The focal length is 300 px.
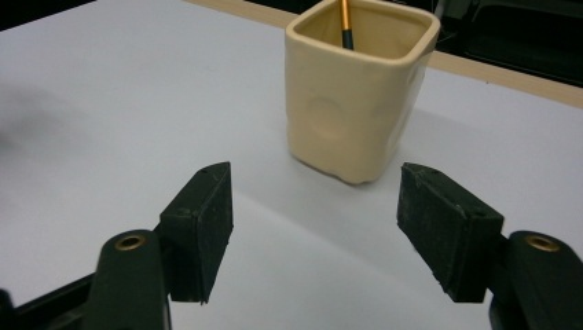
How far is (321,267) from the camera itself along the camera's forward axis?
196mm

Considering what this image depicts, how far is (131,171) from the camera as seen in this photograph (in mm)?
252

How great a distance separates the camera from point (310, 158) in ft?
0.787

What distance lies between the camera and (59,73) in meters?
0.354

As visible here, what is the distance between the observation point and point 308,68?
180mm

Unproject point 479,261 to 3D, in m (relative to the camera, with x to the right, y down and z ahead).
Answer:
(0.044, 0.023, 0.070)

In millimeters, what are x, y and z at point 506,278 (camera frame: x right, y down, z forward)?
(46, 24, 63)

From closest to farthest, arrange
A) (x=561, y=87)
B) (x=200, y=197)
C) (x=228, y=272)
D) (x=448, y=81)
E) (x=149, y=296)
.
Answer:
(x=149, y=296) → (x=200, y=197) → (x=228, y=272) → (x=448, y=81) → (x=561, y=87)

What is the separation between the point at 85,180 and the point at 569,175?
402mm

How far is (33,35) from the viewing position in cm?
42.0

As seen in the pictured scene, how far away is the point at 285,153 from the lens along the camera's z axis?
0.871 feet

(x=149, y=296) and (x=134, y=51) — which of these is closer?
(x=149, y=296)

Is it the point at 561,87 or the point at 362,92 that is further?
the point at 561,87

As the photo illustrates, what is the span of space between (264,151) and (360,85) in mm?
120

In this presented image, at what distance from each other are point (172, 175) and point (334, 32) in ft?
0.570

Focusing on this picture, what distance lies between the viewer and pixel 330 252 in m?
0.203

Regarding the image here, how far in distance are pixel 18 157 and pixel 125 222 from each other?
0.446ft
